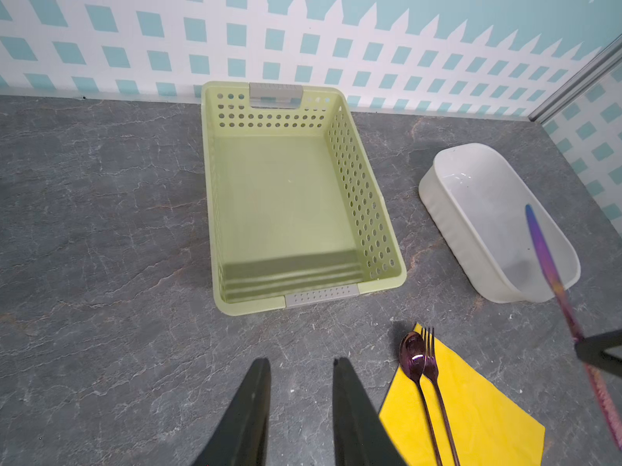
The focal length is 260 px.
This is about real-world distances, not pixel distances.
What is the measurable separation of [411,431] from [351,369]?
0.994 ft

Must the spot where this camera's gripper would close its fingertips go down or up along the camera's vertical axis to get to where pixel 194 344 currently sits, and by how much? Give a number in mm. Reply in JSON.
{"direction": "down", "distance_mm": 70}

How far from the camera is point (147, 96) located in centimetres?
44.3

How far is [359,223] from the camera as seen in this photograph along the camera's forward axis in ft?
1.250

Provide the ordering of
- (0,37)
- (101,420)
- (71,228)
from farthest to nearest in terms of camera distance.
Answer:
(0,37) → (71,228) → (101,420)

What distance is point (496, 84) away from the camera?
1.987ft

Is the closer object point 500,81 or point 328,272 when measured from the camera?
point 328,272

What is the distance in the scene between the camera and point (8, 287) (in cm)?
26.9

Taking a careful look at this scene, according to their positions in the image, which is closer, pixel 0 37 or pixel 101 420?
pixel 101 420

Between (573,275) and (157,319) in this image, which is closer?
(157,319)

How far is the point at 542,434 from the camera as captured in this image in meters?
0.353

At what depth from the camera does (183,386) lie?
10.83 inches

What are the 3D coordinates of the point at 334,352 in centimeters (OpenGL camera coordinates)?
(2.8, -13.7, -32.9)

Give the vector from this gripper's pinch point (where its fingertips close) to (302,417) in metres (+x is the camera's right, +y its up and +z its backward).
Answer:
(-0.006, -0.141, -0.197)

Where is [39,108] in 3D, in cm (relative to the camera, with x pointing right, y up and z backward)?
(-39.7, 17.0, -35.8)

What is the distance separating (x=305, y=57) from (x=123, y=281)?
0.430 m

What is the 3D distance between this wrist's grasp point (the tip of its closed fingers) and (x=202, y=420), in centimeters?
24.2

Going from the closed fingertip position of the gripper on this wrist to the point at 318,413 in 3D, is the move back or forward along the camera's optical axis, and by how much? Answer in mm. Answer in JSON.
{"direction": "forward", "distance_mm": 202}

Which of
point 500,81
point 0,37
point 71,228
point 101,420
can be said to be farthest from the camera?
point 500,81

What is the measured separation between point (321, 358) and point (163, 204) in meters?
0.280

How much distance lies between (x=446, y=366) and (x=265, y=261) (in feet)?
0.894

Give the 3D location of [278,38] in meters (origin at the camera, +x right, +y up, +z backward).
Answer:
(-0.054, 0.296, -0.414)

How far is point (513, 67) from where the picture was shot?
0.574 m

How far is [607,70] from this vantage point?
594mm

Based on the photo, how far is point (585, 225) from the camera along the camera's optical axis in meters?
0.558

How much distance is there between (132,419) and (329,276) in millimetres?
256

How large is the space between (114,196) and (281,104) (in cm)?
26.4
